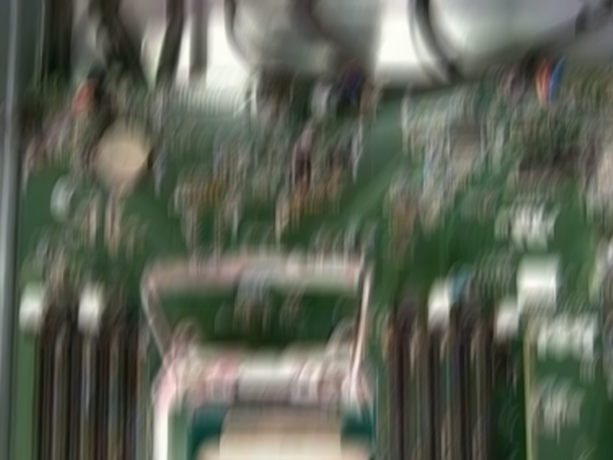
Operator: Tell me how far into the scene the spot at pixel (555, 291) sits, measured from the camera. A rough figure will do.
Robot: 23 cm
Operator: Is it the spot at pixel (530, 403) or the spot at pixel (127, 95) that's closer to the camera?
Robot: the spot at pixel (530, 403)
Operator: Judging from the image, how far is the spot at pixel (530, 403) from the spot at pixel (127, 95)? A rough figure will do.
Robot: 17 cm
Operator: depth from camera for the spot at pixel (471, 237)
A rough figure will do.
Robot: 23 cm
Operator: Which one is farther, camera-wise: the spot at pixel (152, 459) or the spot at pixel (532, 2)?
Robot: the spot at pixel (532, 2)
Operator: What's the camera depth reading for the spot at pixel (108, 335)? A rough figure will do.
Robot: 22 cm
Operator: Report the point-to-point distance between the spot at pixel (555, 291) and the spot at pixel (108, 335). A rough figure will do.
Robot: 16 cm
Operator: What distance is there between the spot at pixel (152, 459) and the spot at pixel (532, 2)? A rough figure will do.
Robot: 22 cm
